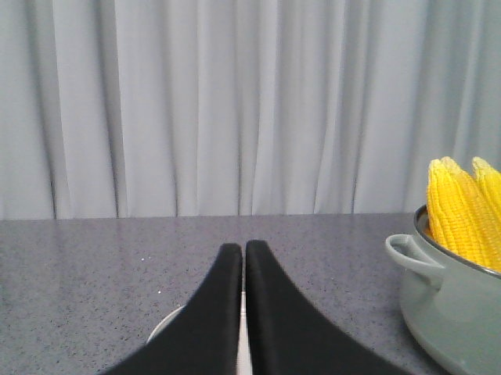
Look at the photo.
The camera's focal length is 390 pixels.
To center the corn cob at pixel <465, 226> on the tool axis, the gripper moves 233 millimetres to the right and 128 millimetres down.
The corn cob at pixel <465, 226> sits 364 millimetres from the gripper's fingertips.
